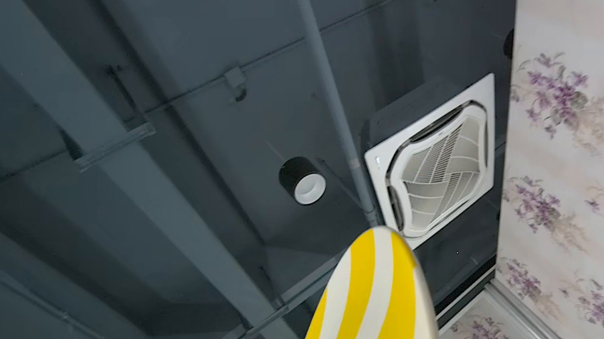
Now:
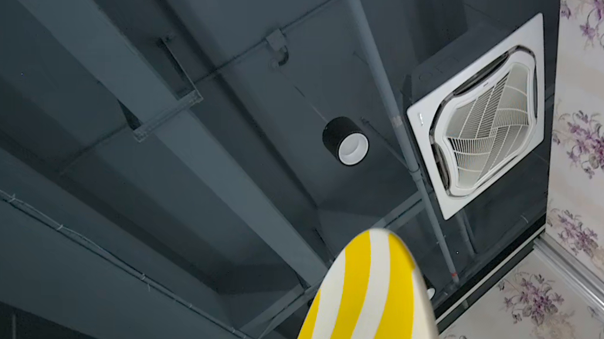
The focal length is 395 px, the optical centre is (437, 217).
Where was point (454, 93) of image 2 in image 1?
[411, 140]
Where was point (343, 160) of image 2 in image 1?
[299, 199]
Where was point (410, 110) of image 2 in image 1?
[368, 154]
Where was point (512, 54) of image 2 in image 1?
[466, 108]
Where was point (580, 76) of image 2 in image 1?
[526, 149]
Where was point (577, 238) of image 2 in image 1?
[523, 284]
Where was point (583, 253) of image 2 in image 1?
[528, 298]
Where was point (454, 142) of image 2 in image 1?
[409, 186]
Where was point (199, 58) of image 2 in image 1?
[152, 89]
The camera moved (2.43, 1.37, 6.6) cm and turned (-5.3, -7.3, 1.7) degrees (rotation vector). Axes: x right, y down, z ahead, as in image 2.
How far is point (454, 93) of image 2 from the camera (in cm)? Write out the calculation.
Match in image 1: (411, 140)
Lens distortion: small, but non-square pixels can throw off triangulation
Depth ≈ 198.4 cm
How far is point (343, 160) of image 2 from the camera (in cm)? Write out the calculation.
Match in image 1: (299, 199)
Lens distortion: small
With the camera's turn undone = (299, 199) rotated by (5.3, 7.3, -1.7) degrees = (352, 167)
Parallax in x = 352 - 343 = 9 px, too small to triangulate
Depth ≈ 182.5 cm
